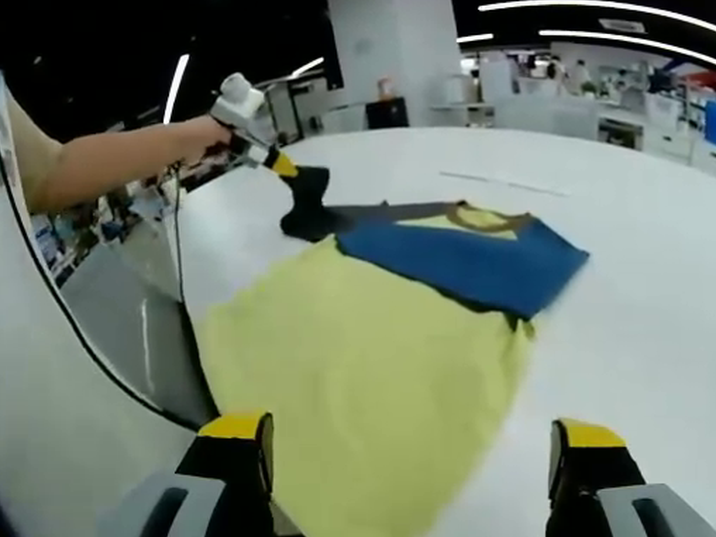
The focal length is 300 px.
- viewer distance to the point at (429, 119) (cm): 280.6
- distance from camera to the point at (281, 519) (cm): 14.9
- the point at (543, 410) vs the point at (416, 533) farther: point at (543, 410)
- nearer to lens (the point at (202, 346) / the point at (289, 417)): point at (289, 417)
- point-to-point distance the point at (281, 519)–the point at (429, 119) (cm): 327.4
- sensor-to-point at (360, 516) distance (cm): 13.9
